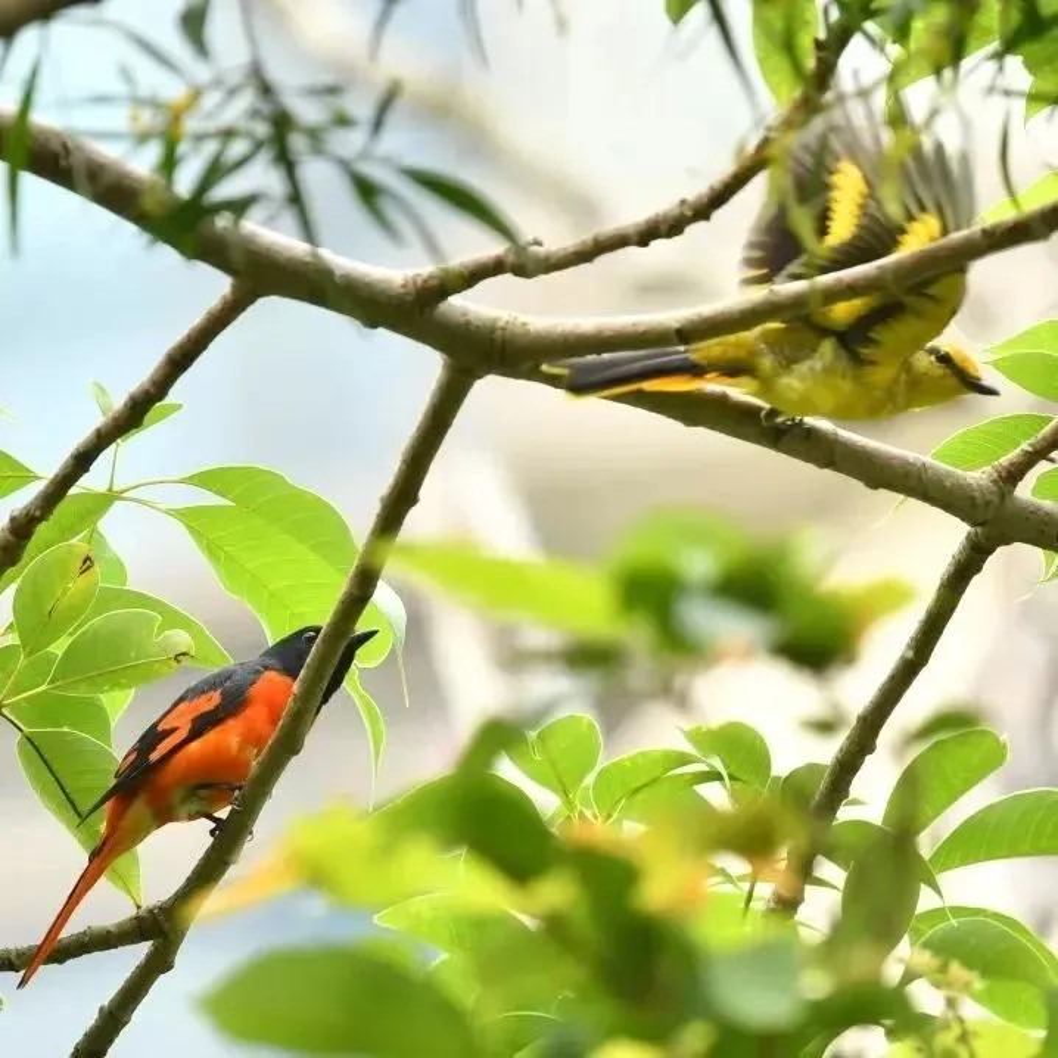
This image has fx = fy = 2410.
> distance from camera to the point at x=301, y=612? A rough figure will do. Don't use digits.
Eighty-two centimetres
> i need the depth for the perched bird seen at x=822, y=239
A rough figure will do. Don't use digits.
Eighty-eight centimetres
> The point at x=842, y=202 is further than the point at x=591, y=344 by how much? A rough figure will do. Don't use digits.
Twenty-three centimetres
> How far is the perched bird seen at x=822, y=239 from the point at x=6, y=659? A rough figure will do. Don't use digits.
Thirty-three centimetres
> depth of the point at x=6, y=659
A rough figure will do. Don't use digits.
Seventy-eight centimetres
